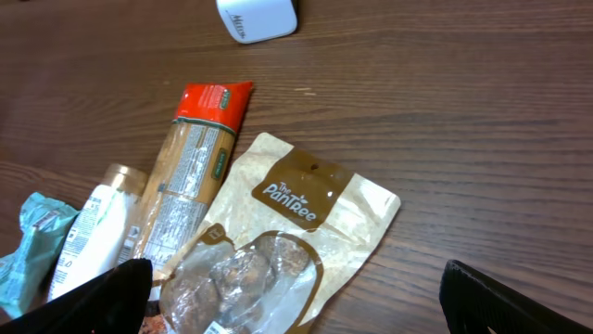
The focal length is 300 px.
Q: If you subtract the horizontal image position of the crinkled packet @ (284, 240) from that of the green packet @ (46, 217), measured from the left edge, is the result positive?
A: No.
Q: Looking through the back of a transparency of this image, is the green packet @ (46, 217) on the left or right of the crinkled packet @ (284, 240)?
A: Right.
